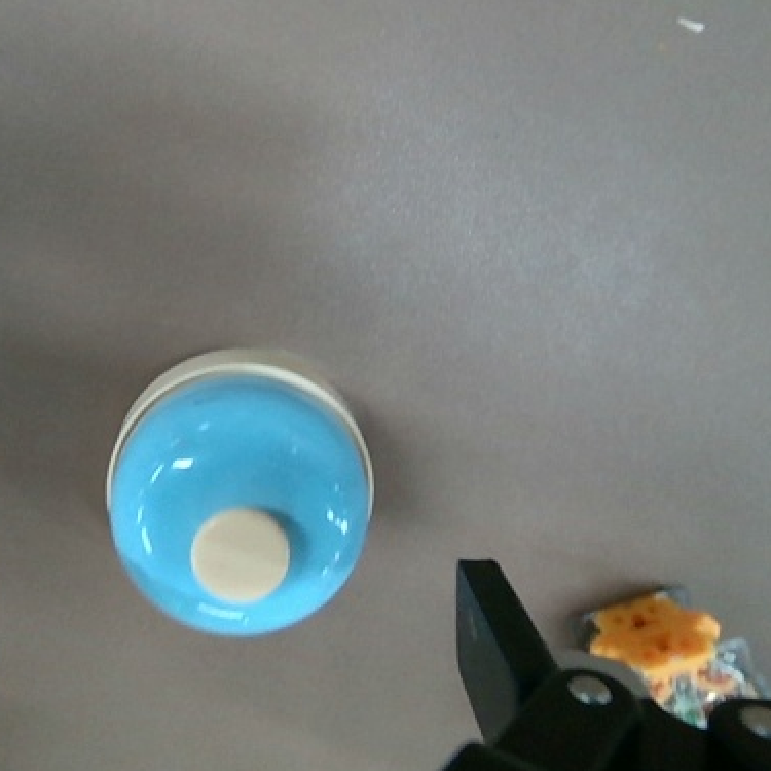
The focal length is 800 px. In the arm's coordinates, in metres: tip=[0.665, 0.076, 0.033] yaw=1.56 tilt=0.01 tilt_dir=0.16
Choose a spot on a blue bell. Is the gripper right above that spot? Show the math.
Blue bell: at (241, 492)
Spot straight below the gripper: (221, 576)
Offset right in the image ≈ 0.005 m
Offset up in the image ≈ 0.018 m
Image right, in the arm's axes = (cos(yaw), sin(yaw)) = (cos(1.56), sin(1.56)) = (0.011, 1.000)
Image up, in the arm's axes = (-sin(yaw), cos(yaw)) = (-1.000, 0.011)
Move = offset right * image right + offset up * image up = 0.005 * (0.011, 1.000) + 0.018 * (-1.000, 0.011) = (-0.018, 0.005) m
New position = tip + move = (0.665, 0.076) + (-0.018, 0.005) = (0.647, 0.081) m
Distance to move = sqrt((-0.018)^2 + 0.005^2) = 0.019 m
Lined up (within 0.02 m)? 0.019 < 0.02, so yes
